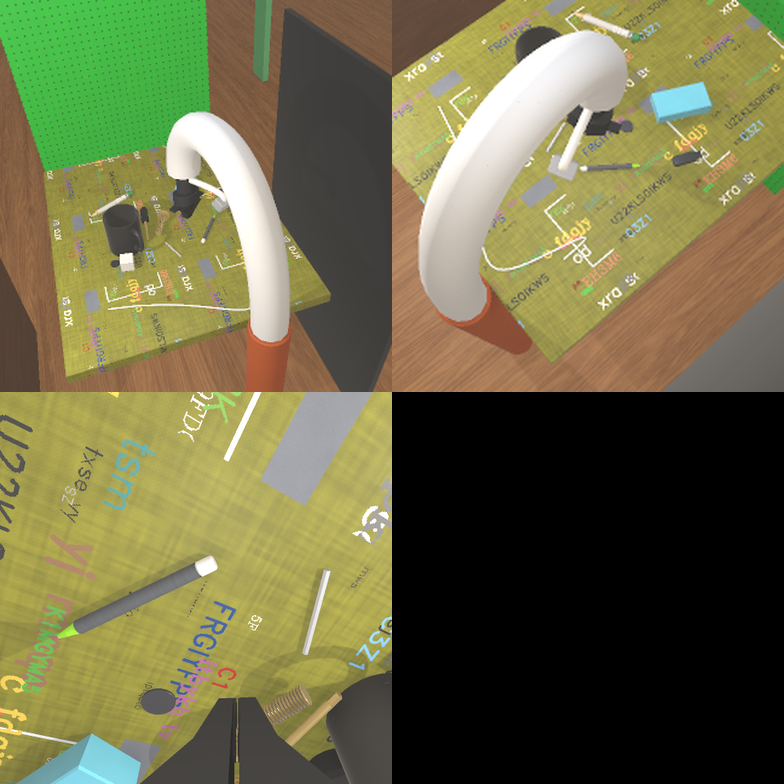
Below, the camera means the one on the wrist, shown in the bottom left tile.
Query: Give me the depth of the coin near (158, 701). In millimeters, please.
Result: 222 mm.
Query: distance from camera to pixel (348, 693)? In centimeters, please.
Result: 21.2 cm.
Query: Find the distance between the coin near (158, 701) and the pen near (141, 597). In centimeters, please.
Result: 8.9 cm.
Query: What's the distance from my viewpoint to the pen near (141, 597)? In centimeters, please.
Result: 17.6 cm.
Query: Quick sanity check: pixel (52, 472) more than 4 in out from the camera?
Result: Yes.
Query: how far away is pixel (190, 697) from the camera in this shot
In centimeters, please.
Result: 22.2 cm.
